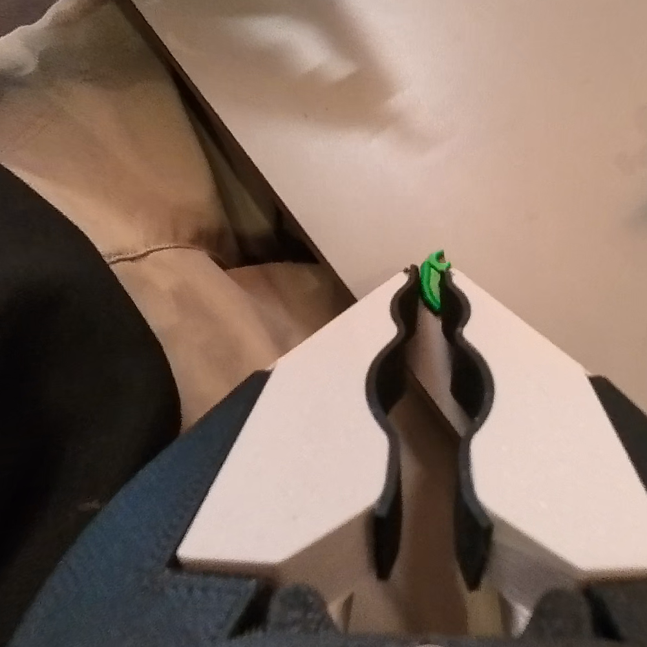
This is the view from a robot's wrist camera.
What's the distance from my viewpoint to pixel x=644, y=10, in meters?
I'd say 0.162 meters.

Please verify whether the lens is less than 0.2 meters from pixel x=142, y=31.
Nope.

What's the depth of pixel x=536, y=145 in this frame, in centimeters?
The depth is 15.7 centimeters.

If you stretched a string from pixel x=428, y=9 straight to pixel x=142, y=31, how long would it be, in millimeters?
I get 147 millimeters.

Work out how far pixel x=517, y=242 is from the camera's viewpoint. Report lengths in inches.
The depth is 5.9 inches.

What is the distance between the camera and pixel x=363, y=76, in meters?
It's 0.180 meters away.

